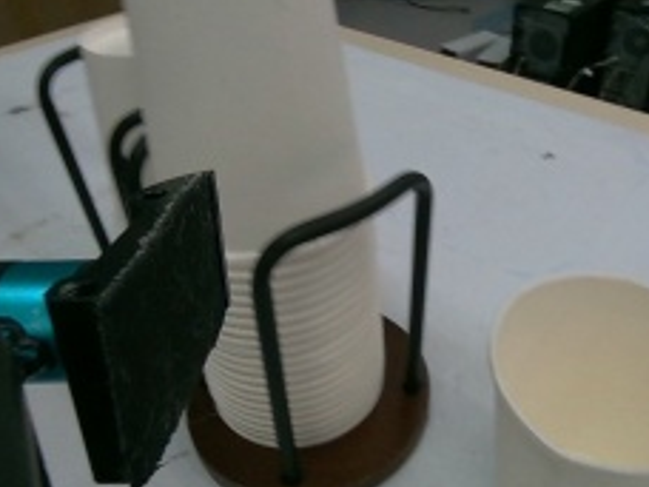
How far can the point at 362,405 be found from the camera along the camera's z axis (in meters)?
0.26

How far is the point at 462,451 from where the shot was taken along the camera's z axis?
257mm

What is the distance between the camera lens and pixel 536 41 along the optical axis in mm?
1632

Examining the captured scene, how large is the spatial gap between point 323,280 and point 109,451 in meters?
0.13

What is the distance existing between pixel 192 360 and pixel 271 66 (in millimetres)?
96

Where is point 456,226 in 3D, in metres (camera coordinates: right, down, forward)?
(0.083, -0.011, 0.378)

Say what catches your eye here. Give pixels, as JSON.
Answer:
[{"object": "single cup", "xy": [604, 442]}]

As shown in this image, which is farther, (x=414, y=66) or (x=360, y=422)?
(x=414, y=66)

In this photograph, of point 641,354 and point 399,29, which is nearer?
point 641,354

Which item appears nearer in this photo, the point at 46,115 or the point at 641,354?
the point at 641,354

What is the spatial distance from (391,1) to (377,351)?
9.559ft

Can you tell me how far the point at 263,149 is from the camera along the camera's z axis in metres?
0.18

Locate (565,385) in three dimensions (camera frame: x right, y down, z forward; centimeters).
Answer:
(8.9, 5.3, 22.1)

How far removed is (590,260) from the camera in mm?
343

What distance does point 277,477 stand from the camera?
243 mm

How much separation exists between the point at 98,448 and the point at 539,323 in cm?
16.3

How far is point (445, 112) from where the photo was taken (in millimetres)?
502

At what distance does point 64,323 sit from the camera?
72 millimetres
